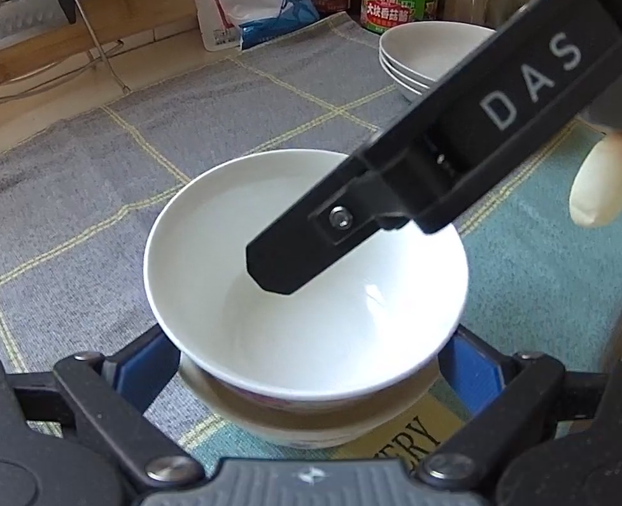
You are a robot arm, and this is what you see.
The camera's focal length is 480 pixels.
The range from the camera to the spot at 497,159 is 7cm.
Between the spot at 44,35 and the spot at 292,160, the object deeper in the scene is the spot at 44,35.
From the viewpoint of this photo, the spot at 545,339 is 23cm away.
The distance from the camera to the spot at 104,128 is 37cm.
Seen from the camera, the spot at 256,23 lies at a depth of 48cm.
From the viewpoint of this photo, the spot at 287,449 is 19cm away.
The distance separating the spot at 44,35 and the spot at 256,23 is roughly 23cm.
